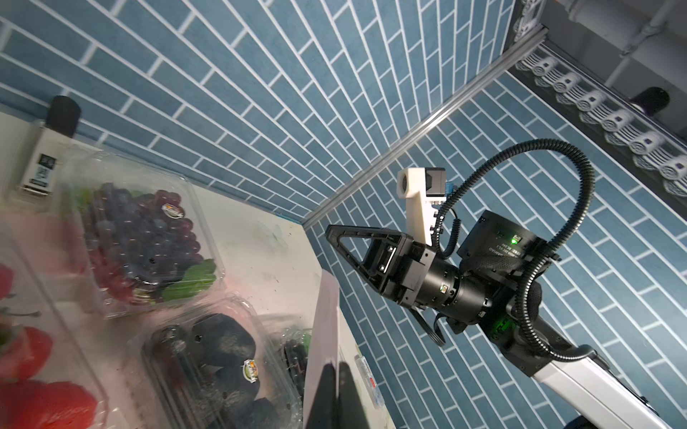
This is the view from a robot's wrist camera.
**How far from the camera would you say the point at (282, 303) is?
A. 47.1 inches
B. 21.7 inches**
B.

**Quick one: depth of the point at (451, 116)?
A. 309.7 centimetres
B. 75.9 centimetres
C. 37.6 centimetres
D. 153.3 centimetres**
B.

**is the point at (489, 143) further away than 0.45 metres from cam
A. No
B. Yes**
B.

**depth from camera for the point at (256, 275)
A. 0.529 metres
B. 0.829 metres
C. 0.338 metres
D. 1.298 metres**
A.

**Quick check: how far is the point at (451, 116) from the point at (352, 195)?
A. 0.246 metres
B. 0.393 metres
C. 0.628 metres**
B.

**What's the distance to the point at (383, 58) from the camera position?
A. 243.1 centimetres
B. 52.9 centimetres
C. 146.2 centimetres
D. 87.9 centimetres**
B.

